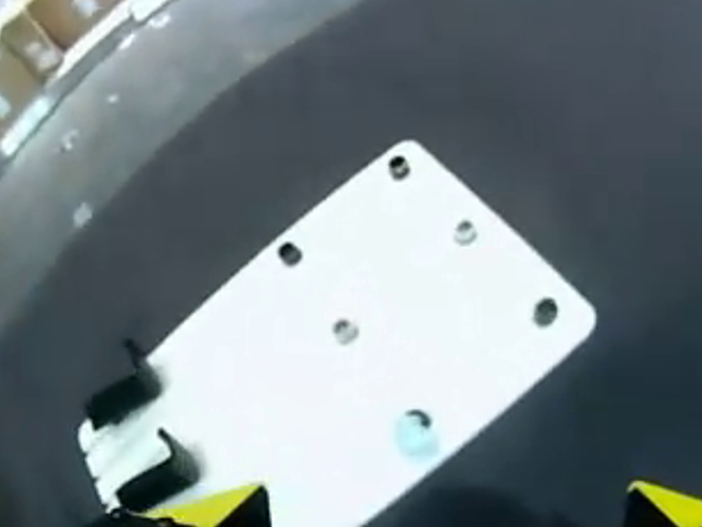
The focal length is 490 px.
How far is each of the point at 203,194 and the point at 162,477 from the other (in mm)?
199

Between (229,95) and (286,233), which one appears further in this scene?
(229,95)

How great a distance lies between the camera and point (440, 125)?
297 millimetres

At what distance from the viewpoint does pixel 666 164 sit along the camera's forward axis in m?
0.232

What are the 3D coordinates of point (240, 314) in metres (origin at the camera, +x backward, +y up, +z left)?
(-0.278, -0.028, 0.065)

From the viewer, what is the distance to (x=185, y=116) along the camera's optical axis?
1.693 m

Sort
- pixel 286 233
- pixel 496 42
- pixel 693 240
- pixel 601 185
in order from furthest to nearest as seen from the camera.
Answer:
pixel 496 42 > pixel 286 233 > pixel 601 185 > pixel 693 240

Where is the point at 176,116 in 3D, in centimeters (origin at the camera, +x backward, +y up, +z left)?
(-172.1, 56.1, 68.4)

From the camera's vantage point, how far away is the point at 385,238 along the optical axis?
26.6 cm

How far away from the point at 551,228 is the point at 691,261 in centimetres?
7.7

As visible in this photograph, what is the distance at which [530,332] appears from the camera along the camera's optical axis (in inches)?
8.41

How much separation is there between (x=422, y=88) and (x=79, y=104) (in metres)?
2.515

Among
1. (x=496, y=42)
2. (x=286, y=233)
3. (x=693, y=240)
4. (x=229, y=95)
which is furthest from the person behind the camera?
(x=229, y=95)

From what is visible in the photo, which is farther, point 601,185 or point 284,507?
point 601,185

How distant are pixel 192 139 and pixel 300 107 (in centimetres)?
10.1

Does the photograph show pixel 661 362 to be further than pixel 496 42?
No

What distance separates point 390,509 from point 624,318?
0.477ft

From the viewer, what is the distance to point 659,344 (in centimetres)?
19.3

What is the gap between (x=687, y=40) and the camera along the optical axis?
0.266m

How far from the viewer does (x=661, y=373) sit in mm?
187

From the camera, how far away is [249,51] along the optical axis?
5.715 feet

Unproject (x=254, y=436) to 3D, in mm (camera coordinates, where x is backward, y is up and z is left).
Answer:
(-242, -88, 54)

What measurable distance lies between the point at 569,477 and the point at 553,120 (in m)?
0.205
